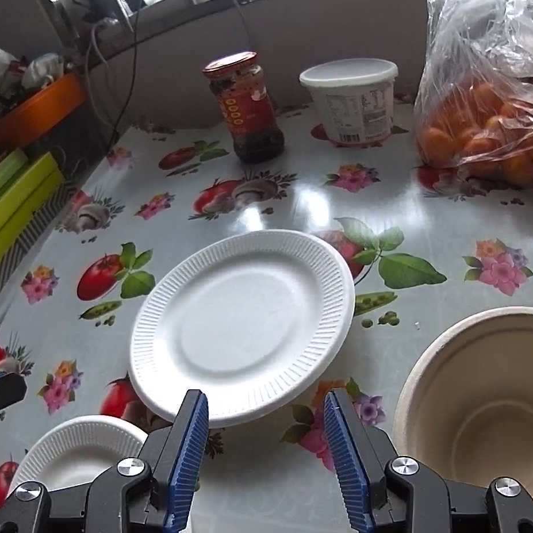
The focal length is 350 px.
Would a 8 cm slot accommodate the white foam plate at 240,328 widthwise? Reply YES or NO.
NO
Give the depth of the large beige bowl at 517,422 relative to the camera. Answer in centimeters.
15.3 cm
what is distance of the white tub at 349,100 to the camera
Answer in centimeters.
33.0 cm
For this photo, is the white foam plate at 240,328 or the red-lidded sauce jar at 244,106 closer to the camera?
The white foam plate
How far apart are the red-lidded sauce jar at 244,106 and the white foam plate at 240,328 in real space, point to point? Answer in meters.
0.265 m
